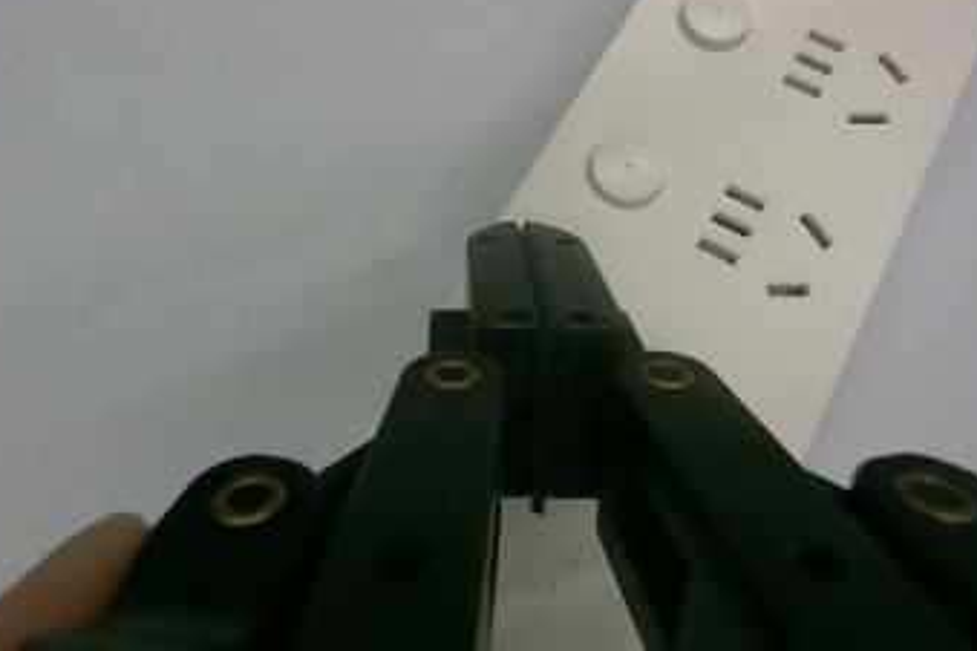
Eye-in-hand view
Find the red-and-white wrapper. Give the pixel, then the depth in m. Not in view.
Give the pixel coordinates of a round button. (x=629, y=171)
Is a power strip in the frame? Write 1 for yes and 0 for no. 1
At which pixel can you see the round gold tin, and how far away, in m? No round gold tin in view.
